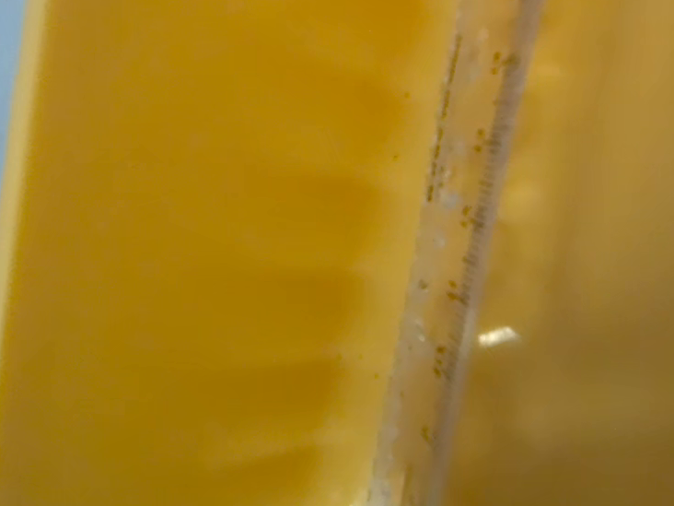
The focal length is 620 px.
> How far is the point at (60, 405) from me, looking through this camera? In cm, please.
9.4
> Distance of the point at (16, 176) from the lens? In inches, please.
3.3
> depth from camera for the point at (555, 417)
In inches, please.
3.8
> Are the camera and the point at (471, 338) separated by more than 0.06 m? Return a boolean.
true
